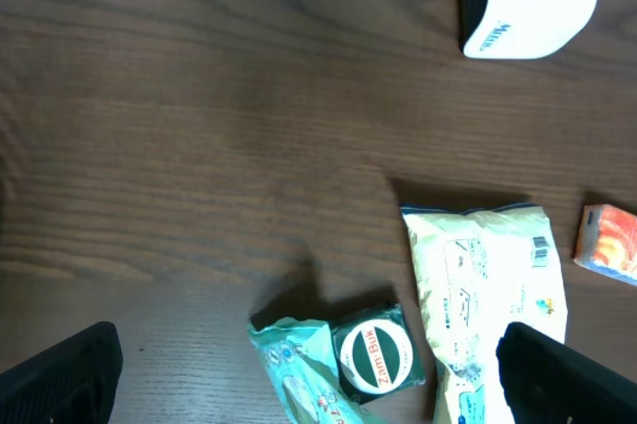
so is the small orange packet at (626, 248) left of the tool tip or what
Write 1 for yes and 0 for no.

0

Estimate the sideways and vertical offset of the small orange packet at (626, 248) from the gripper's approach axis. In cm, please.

It's 25.9 cm to the right and 9.6 cm down.

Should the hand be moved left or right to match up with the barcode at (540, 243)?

Confirmed: right.

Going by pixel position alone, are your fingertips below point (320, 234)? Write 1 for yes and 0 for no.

1.

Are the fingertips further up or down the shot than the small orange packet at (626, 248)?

In the shot, the fingertips appear further down.

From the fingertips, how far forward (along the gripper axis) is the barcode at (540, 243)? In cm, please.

Something like 18.2 cm.

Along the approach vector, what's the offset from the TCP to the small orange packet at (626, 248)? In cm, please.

Estimated 19.8 cm.

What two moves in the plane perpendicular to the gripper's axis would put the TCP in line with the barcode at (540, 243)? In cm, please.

Aligning the claw with the barcode at (540, 243) in the tool frame takes 17.7 cm to the right and 8.2 cm down.

